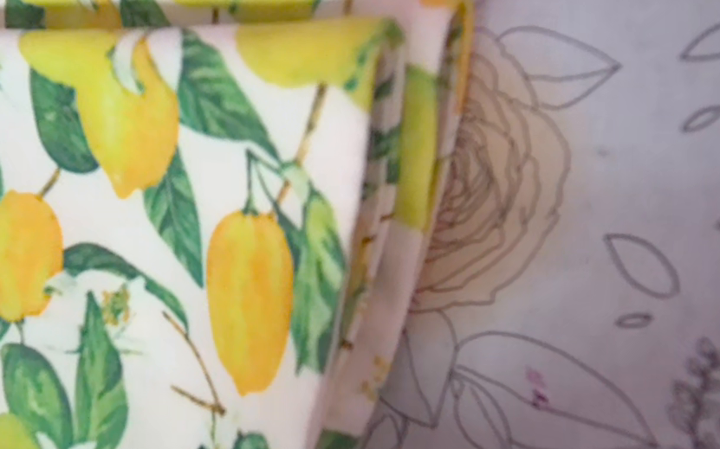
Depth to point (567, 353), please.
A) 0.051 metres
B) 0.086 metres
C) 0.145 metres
B
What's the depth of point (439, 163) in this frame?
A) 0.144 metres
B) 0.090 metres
B
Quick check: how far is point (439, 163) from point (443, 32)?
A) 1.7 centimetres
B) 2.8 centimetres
A
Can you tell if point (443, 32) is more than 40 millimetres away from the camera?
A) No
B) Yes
B
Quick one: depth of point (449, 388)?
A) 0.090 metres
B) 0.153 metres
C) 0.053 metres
A
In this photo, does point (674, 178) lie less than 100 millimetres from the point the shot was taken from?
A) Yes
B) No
A
